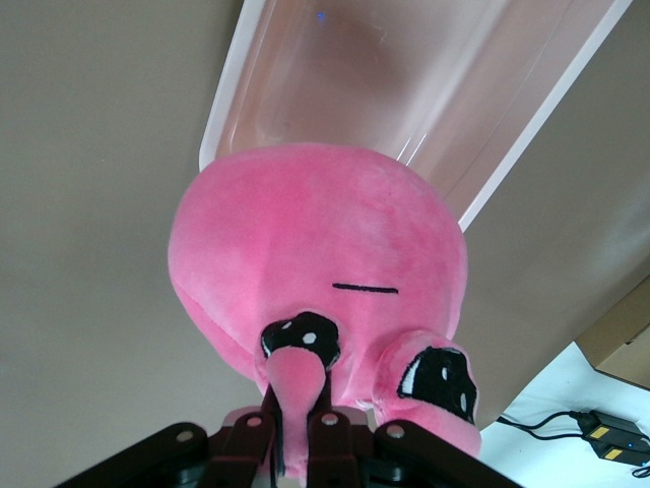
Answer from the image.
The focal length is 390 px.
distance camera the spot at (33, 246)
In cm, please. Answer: 51.7 centimetres.
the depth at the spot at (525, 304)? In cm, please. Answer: 58.7 centimetres.
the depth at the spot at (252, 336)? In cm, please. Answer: 17.8 centimetres.
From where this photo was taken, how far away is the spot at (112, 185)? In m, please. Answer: 0.476 metres.
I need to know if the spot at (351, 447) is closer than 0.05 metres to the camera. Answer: No.
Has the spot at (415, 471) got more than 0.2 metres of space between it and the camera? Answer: No.
